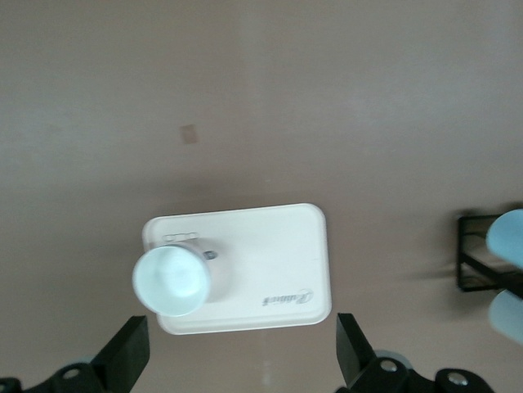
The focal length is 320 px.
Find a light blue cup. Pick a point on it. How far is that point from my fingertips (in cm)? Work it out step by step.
Where the fingertips would meet: pixel (244, 320), depth ≈ 16.4 cm
Light blue cup: pixel (505, 232), depth ≈ 43.7 cm
Ahead = object depth - fingertip depth = 43.7 - 16.4 = 27.3 cm
Right of the fingertips ≈ 34.6 cm
Down from the fingertips ≈ -1.7 cm
Distance = √(ahead² + right² + down²) = √(27.3² + 34.6² + (-1.7)²) = 44.1 cm
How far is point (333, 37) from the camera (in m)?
0.48
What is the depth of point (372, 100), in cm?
49.5
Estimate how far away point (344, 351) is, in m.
0.13
